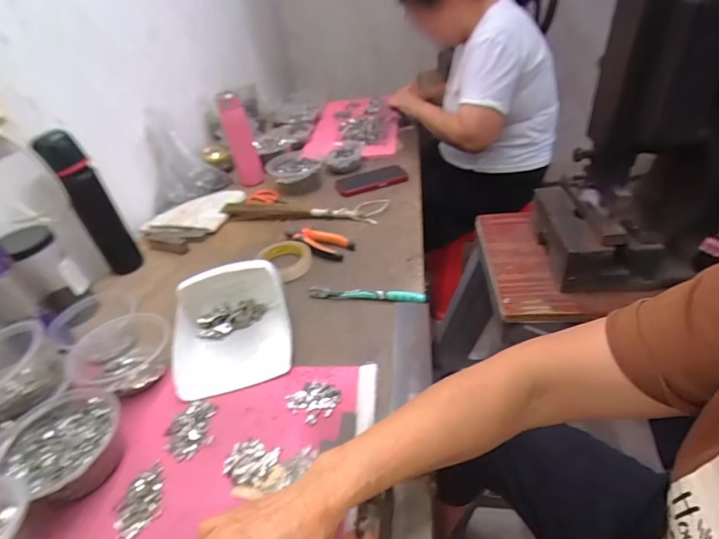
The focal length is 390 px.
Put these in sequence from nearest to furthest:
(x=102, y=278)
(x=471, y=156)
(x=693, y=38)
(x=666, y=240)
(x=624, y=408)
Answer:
(x=624, y=408) < (x=693, y=38) < (x=666, y=240) < (x=102, y=278) < (x=471, y=156)

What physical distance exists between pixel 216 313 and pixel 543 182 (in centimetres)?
104.4

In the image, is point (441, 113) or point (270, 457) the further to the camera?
point (441, 113)

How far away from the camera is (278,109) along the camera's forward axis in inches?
55.31

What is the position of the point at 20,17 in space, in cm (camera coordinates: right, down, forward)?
(-55.7, -41.4, 64.0)

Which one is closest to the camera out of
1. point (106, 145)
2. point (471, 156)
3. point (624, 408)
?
point (624, 408)

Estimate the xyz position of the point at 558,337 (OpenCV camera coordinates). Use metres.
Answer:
(0.184, 0.063, 0.361)

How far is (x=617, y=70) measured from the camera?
0.507m

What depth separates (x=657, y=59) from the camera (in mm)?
464

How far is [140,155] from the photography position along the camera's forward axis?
92.2 cm

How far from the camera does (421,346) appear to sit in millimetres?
531

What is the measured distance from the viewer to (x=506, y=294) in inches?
24.79

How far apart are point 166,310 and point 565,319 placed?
2.109 ft

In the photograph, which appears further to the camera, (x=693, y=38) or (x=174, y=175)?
(x=174, y=175)

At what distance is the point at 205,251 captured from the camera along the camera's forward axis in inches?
30.78

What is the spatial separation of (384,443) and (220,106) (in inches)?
33.39

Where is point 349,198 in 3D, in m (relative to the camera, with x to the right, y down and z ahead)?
(-0.023, -0.163, 0.894)

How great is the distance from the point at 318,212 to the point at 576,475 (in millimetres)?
625

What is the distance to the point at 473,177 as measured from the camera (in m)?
1.198

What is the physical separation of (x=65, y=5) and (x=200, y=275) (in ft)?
2.097

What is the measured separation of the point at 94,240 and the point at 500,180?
1060 mm

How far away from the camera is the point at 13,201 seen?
23.18 inches
